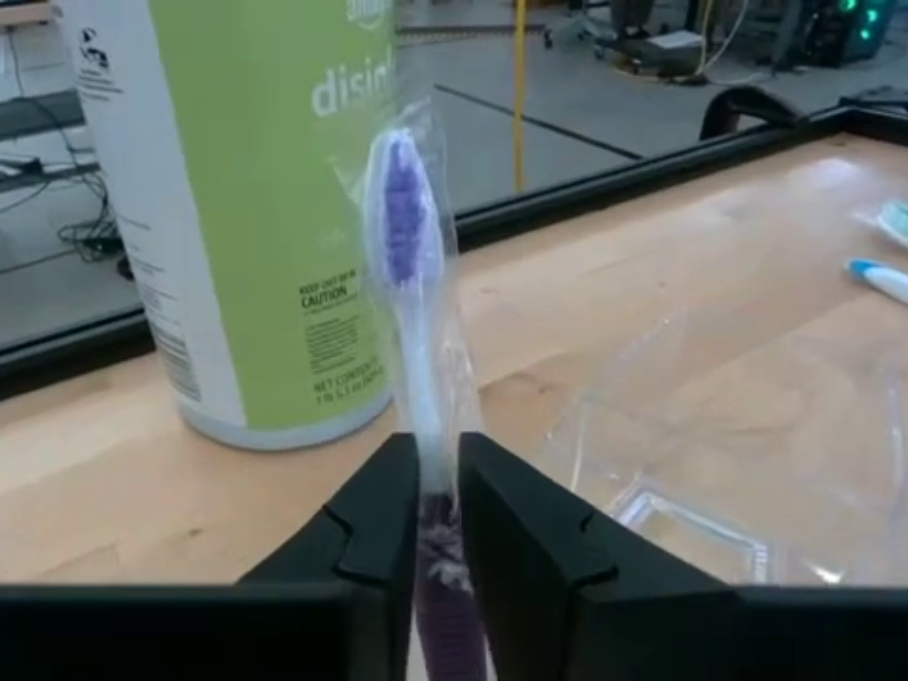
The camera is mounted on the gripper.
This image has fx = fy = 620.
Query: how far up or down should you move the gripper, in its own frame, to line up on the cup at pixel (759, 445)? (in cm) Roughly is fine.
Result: Down: 6 cm.
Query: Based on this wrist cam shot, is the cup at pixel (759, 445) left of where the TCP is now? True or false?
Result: False.
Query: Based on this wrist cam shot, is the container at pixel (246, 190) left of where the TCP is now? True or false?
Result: True.
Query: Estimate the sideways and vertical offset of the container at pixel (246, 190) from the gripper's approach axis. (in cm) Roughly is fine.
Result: Left: 5 cm, up: 4 cm.
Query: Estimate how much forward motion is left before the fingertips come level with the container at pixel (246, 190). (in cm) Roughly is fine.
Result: ~9 cm.
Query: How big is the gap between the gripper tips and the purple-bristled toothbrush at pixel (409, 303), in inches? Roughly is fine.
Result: ~1 in.
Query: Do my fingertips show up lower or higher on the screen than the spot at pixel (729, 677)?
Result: Higher.
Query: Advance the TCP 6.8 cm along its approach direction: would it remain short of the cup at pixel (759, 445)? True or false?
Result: True.
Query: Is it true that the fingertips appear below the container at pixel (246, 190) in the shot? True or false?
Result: True.
